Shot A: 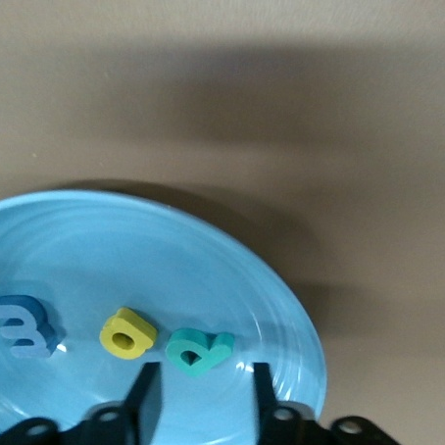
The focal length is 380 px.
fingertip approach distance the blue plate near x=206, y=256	0.006 meters
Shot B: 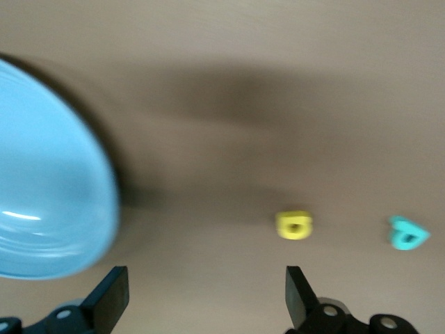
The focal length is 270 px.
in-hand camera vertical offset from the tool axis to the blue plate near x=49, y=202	Up: 0.029 meters
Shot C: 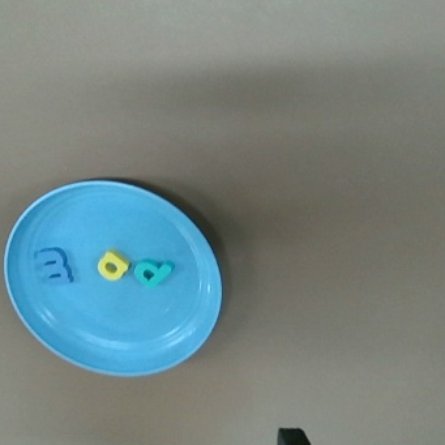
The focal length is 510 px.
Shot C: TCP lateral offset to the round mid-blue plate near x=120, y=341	Left: 0.032 meters
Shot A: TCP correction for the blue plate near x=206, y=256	Right: 0.000 meters, then up: 0.055 meters
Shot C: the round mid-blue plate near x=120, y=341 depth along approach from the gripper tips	0.325 meters
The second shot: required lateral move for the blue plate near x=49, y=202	Left
